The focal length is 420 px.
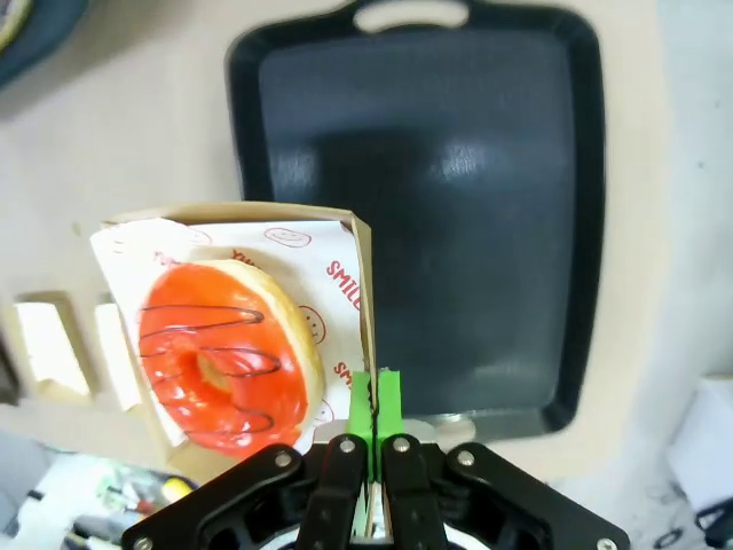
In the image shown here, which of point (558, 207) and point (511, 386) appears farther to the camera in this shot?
point (511, 386)

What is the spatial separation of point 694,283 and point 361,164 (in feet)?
3.360

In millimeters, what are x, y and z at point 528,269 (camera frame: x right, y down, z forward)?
(133, -12, 336)

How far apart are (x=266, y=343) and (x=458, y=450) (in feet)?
0.235

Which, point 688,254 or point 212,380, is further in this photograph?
point 688,254

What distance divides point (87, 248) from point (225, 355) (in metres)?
0.347

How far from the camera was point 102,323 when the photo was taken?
380 millimetres

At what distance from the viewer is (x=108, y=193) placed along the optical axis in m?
0.343

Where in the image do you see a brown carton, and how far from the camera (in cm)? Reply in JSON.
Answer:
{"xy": [262, 222], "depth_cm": 13.4}

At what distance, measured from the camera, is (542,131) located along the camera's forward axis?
0.962 feet

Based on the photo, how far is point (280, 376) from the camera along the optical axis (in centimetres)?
13.8

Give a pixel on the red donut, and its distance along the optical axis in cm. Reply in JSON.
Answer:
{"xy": [222, 355], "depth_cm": 13.8}

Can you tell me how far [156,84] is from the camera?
0.981 ft

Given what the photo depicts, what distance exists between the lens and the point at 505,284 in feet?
1.125

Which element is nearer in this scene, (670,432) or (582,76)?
(582,76)

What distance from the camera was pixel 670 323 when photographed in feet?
3.007

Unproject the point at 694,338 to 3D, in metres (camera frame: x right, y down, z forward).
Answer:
(0.931, 0.156, 0.937)

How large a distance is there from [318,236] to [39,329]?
0.503 metres

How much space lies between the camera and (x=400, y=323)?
14.38 inches
